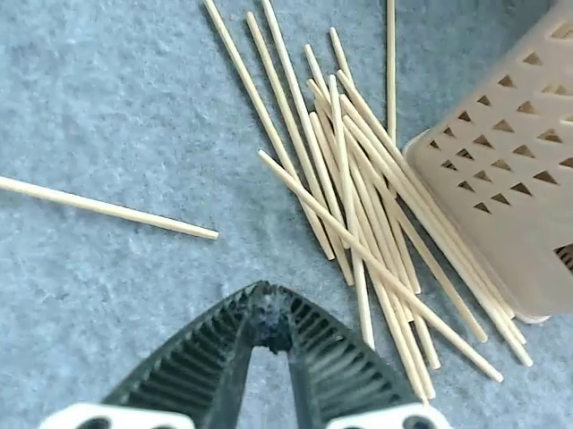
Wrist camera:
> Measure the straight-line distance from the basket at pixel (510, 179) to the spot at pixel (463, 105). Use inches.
1.8 in
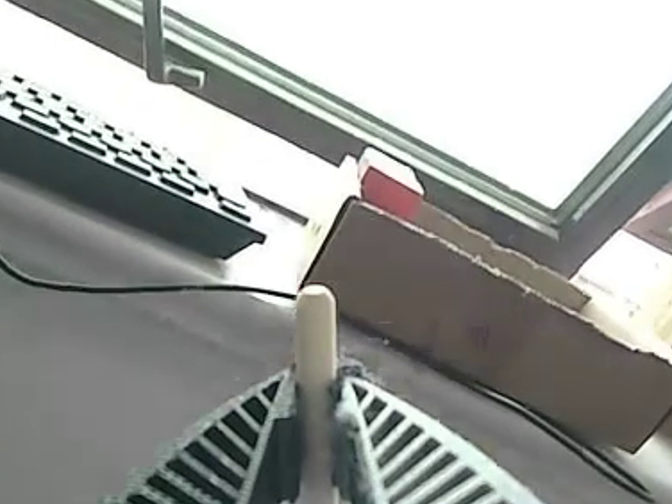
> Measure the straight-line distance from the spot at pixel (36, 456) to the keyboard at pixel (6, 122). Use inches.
6.4 in
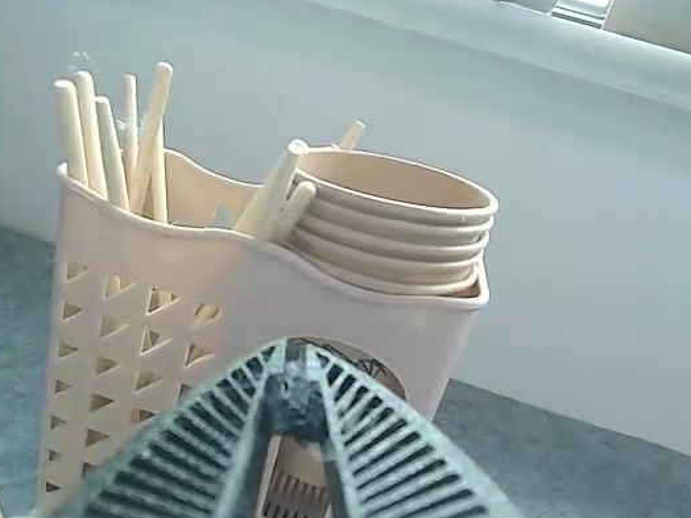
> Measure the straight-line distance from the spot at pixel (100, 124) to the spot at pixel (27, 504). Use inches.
6.8 in
